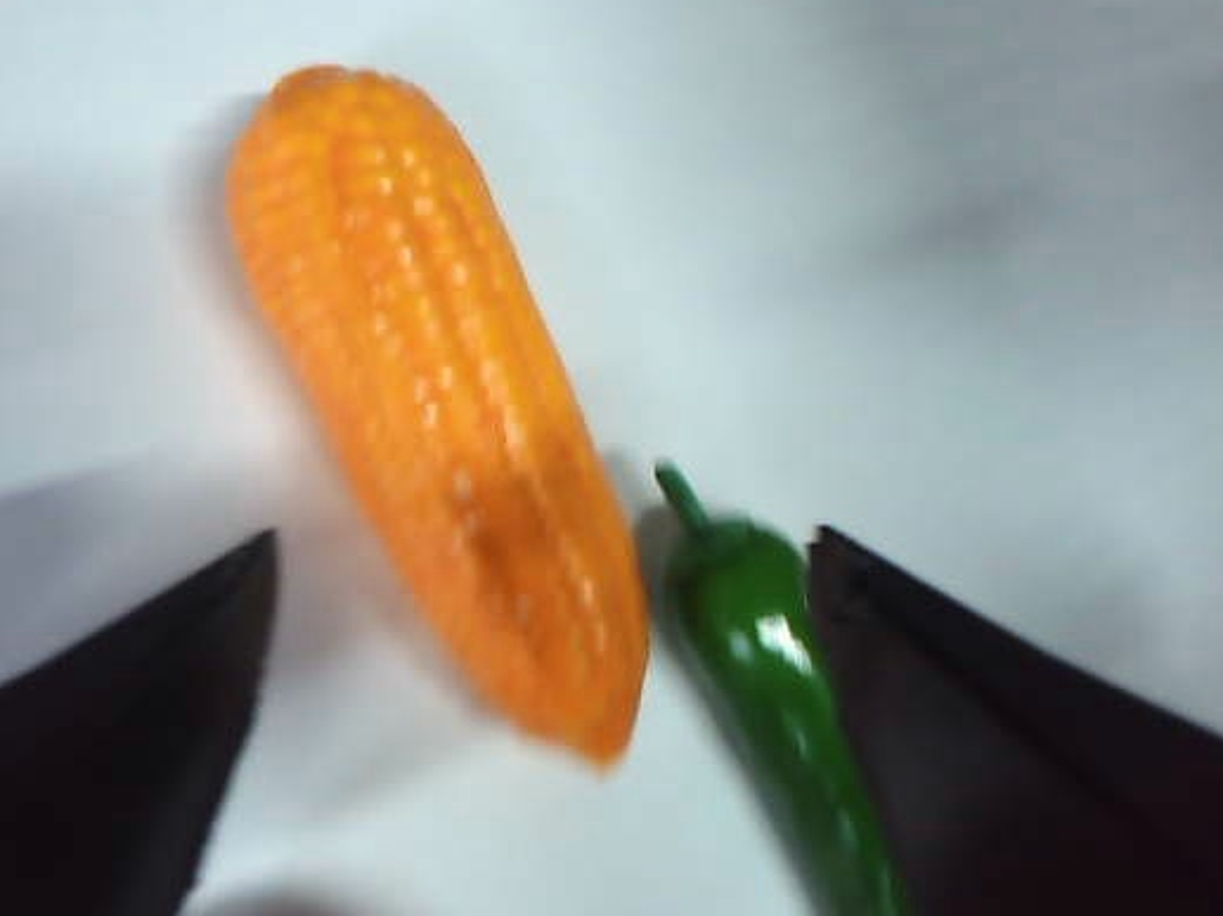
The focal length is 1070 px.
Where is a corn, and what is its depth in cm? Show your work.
Pixel: (431, 491)
Opposite edges: (296, 71), (593, 765)
Apparent span = √((593 - 296)² + (765 - 71)²) = 755 px
Physical span ≈ 14.2 cm
Depth = focal length × physical span / apparent span = 1070 × 14.2 / 755 = 20.1 cm
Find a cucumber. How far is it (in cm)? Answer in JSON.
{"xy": [774, 692], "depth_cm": 20.8}
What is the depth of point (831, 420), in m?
0.267
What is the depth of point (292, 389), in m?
0.223
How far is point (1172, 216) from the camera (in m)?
0.338
